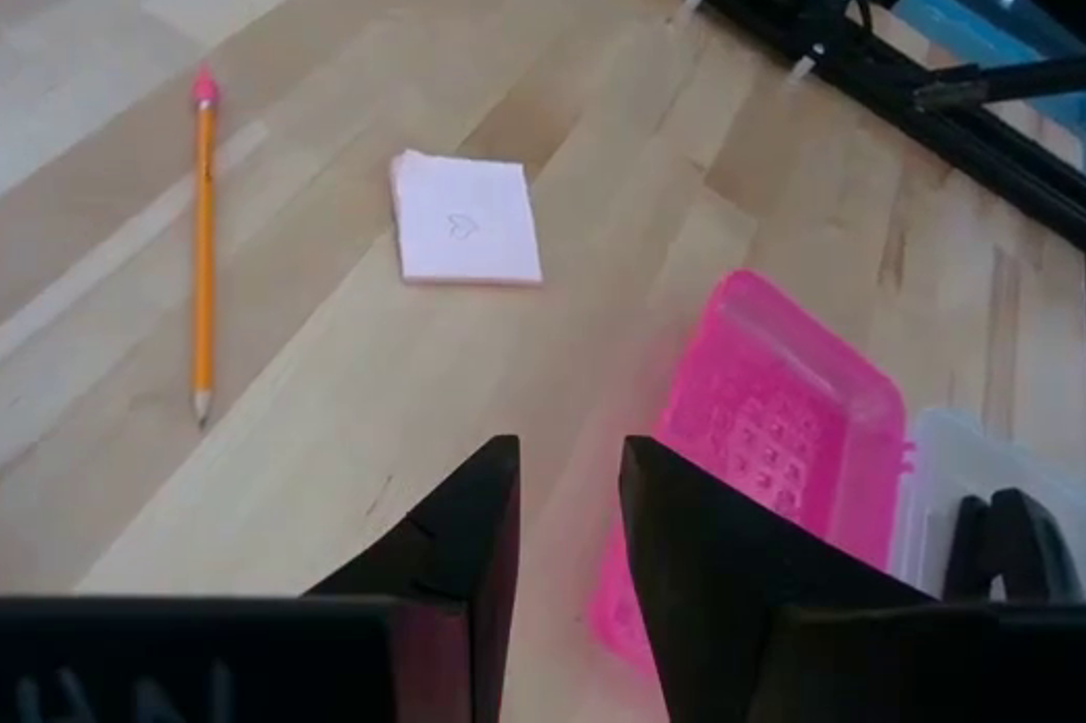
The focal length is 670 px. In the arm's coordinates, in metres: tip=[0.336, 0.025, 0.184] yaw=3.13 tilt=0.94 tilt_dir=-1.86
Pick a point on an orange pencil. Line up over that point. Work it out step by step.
Orange pencil: pixel (204, 88)
Spot straight below the gripper: (367, 640)
Error right in the picture ≈ -0.117 m
Error up in the picture ≈ 0.266 m
Picture right, in the arm's axes = (cos(yaw), sin(yaw)) = (cos(3.13), sin(3.13)) = (-1.000, 0.012)
Picture up, in the arm's axes = (-sin(yaw), cos(yaw)) = (-0.012, -1.000)
Move = error right × picture right + error up × picture up = -0.117 × (-1.000, 0.012) + 0.266 × (-0.012, -1.000) = (0.114, -0.267) m
Target = tip + move = (0.336, 0.025) + (0.114, -0.267) = (0.450, -0.242) m
Distance to move = √(0.114² + (-0.267)²) = 0.290 m
Lined up before moving (within 0.02 m)? 0.290 ≥ 0.02, so no
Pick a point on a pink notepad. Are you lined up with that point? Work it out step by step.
Pink notepad: pixel (463, 195)
Spot straight below the gripper: (367, 640)
Error right in the picture ≈ 0.025 m
Error up in the picture ≈ 0.227 m
Picture right, in the arm's axes = (cos(yaw), sin(yaw)) = (cos(3.13), sin(3.13)) = (-1.000, 0.012)
Picture up, in the arm's axes = (-sin(yaw), cos(yaw)) = (-0.012, -1.000)
Move = error right × picture right + error up × picture up = 0.025 × (-1.000, 0.012) + 0.227 × (-0.012, -1.000) = (-0.028, -0.227) m
Target = tip + move = (0.336, 0.025) + (-0.028, -0.227) = (0.308, -0.202) m
Distance to move = √((-0.028)² + (-0.227)²) = 0.229 m
Lined up (within 0.02 m)? 0.229 ≥ 0.02, so no
